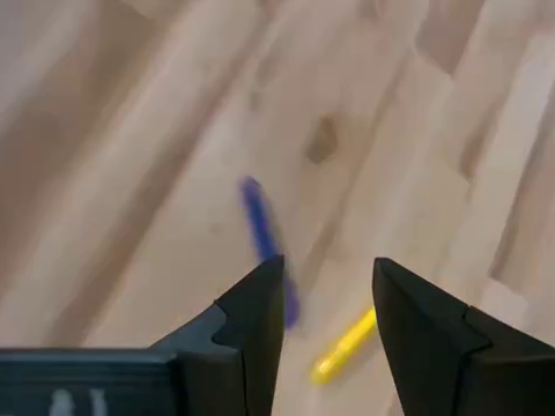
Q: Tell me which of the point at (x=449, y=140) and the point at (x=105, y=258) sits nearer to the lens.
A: The point at (x=105, y=258)
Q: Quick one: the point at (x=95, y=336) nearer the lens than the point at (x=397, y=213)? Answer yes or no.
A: Yes
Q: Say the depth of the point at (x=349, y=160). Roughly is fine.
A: 10 inches
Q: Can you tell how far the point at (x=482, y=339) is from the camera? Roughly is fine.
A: 2 inches
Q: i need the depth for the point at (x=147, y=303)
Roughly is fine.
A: 8 inches
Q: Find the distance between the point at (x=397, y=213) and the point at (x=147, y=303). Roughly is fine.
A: 6 inches
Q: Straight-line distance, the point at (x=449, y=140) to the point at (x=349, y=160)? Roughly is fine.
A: 3 inches
